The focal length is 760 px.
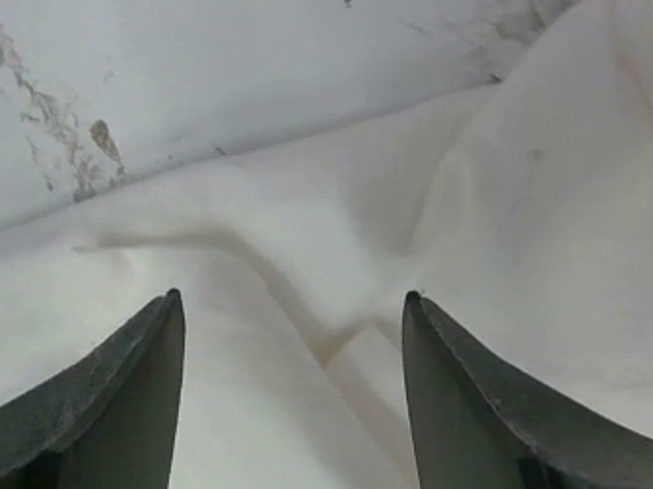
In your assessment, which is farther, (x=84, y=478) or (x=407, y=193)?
(x=407, y=193)

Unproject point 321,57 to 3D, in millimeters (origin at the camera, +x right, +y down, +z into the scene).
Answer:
(-2, -56, 225)

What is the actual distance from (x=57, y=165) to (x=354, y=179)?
10.5 cm

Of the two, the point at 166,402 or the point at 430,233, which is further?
the point at 430,233

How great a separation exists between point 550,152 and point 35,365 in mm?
186

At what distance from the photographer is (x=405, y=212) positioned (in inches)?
8.73

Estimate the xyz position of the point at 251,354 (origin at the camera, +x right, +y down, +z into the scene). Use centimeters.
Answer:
(-2.4, 3.4, 24.1)

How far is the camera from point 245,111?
0.234 m

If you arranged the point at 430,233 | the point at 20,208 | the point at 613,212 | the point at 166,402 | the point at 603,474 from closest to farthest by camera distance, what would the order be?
the point at 603,474, the point at 166,402, the point at 613,212, the point at 430,233, the point at 20,208

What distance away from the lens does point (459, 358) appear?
11.0 centimetres

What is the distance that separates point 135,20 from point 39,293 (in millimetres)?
99

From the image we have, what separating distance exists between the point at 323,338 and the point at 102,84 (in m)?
0.110

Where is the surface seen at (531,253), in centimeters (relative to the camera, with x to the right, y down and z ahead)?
(5.7, 0.2, 21.2)

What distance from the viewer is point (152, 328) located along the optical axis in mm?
124

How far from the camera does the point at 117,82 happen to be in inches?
9.64

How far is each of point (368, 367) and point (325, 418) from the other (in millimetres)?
21

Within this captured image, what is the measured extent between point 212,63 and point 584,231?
12.1 cm

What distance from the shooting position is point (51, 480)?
7.1 cm

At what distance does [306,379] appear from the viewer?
0.236m

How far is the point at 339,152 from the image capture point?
223 mm

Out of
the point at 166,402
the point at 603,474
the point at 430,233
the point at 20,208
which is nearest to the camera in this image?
the point at 603,474

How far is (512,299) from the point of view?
0.217m

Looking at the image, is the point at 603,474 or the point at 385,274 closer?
the point at 603,474
